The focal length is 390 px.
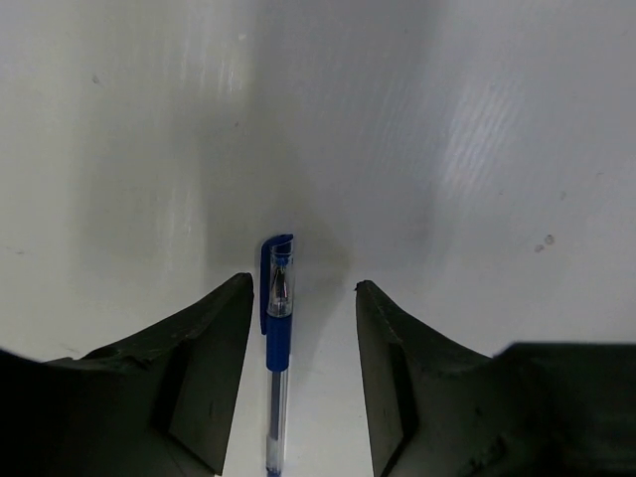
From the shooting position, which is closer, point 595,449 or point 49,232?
point 595,449

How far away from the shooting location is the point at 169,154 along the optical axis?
13.9 cm

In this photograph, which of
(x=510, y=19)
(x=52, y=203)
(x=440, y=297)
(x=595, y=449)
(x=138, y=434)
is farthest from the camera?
(x=440, y=297)

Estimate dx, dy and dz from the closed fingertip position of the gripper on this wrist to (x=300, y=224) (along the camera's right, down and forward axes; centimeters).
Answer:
(-0.1, -2.4, 0.3)

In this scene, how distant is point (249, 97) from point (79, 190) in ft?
0.24

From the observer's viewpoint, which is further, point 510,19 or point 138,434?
point 510,19

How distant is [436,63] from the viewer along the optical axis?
5.07 inches

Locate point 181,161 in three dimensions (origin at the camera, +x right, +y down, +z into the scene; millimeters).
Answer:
(-49, -29, 140)

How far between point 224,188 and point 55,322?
3.94 inches

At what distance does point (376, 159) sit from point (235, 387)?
92mm

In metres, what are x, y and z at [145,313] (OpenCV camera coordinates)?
(-0.075, 0.031, 0.168)

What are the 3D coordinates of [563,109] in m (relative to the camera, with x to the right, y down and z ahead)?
(0.087, -0.047, 0.137)

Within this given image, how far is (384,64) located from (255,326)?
11.7 centimetres

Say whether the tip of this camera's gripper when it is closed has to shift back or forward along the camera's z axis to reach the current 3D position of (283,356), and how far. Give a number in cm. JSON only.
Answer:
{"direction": "forward", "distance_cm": 2.7}

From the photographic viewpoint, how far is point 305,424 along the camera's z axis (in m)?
0.20

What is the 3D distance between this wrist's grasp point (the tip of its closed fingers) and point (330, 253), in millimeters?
19

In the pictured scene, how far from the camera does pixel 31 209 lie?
0.480ft

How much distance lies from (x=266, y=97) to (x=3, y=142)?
9.4cm

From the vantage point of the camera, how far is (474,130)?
0.456ft

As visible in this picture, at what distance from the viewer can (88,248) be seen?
154mm

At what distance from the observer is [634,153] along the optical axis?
0.473 feet

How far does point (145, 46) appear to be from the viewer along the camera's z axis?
12.4 centimetres

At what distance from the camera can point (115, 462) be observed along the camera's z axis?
58 mm

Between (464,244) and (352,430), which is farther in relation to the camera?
(352,430)

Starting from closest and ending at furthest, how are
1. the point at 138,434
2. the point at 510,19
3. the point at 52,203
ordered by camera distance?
the point at 138,434 → the point at 510,19 → the point at 52,203

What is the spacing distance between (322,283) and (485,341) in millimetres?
83

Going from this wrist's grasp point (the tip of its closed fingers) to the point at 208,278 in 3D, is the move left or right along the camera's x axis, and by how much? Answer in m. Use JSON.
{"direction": "left", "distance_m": 0.039}
